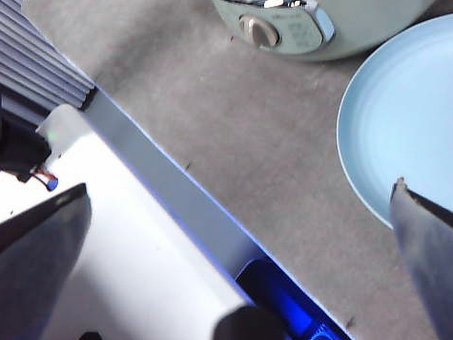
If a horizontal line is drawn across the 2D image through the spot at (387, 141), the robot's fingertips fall below it.
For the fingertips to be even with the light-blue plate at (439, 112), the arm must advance 22 cm.
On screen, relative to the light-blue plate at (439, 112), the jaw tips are lower.
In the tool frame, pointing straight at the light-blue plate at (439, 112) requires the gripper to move down.
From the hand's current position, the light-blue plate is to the right.
